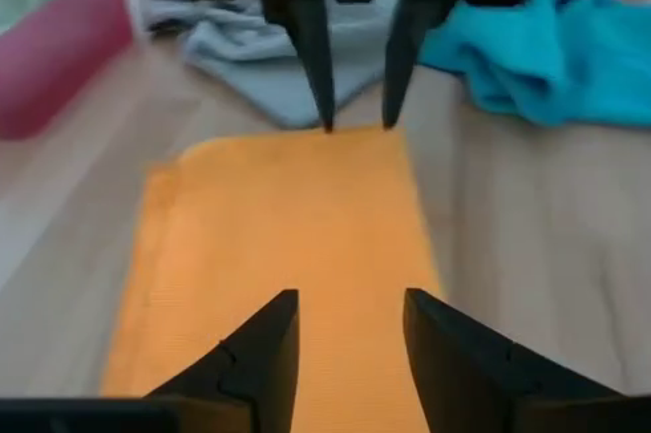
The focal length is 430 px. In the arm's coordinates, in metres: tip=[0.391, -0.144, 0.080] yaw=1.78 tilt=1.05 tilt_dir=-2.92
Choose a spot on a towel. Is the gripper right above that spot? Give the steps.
Towel: pixel (563, 59)
Going straight down, the gripper lands at: (344, 419)
Offset right in the picture ≈ 0.154 m
Offset up in the picture ≈ 0.218 m
Picture right, in the arm's axes = (cos(yaw), sin(yaw)) = (cos(1.78), sin(1.78)) = (-0.208, 0.978)
Picture up, in the arm's axes = (-sin(yaw), cos(yaw)) = (-0.978, -0.208)
Move = offset right × picture right + offset up × picture up = 0.154 × (-0.208, 0.978) + 0.218 × (-0.978, -0.208) = (-0.245, 0.105) m
New position = tip + move = (0.391, -0.144) + (-0.245, 0.105) = (0.146, -0.039) m
Length of the move = √((-0.245)² + 0.105²) = 0.267 m
Lined up (within 0.02 m)? 0.267 ≥ 0.02, so no
